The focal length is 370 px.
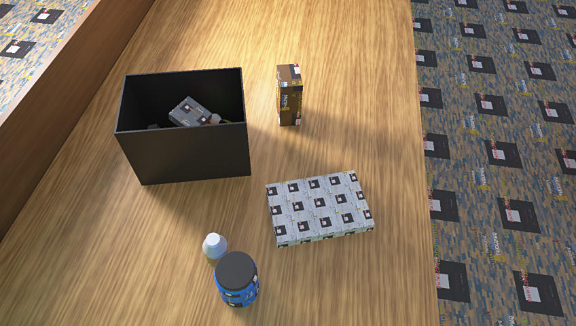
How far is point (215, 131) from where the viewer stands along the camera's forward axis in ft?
2.905

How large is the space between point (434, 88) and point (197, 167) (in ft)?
5.947

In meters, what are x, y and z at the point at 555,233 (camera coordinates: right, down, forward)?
(1.255, 0.329, 1.754)

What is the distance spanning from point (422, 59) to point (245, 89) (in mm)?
1660

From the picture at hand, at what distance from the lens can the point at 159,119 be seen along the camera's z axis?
1.103m

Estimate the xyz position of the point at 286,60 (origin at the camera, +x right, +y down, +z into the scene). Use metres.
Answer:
(-0.004, -0.368, 1.350)

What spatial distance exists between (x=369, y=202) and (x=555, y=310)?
1149mm

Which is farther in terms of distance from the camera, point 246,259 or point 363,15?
point 363,15

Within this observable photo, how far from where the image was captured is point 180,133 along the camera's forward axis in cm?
87.5

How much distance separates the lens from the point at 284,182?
39.66 inches

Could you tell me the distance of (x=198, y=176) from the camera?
1.025 m

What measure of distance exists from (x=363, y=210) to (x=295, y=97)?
0.368m

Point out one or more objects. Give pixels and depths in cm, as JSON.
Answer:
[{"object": "jar", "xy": [237, 279], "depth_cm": 75.3}, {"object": "box", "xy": [289, 94], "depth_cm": 105.7}, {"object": "book", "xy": [318, 208], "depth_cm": 96.3}, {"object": "bottle", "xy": [214, 248], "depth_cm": 82.3}]

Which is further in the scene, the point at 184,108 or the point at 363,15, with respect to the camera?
the point at 363,15

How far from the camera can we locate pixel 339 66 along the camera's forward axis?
133.8cm

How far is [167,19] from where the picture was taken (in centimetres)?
147.9

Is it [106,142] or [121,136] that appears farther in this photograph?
[106,142]

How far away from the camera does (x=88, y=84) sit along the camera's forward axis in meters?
1.196
